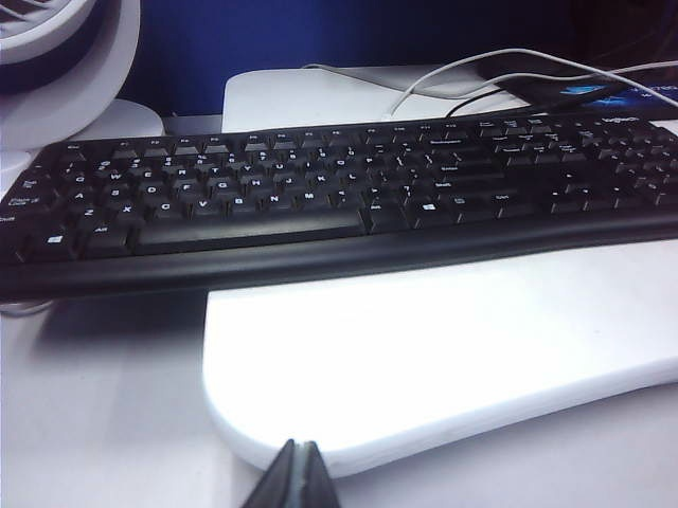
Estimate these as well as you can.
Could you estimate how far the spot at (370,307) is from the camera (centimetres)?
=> In this image, the depth of the spot at (370,307) is roughly 21.1 centimetres.
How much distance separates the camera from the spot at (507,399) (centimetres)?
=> The spot at (507,399) is at a depth of 17.5 centimetres.
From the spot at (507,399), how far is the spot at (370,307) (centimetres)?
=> Between the spot at (507,399) and the spot at (370,307), the distance is 6.7 centimetres.
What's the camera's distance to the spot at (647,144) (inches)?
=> The spot at (647,144) lies at roughly 12.3 inches from the camera.
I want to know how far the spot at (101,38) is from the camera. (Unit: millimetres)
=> From the viewpoint of this photo, the spot at (101,38) is 357 millimetres away.
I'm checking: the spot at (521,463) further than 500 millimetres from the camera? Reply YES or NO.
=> NO
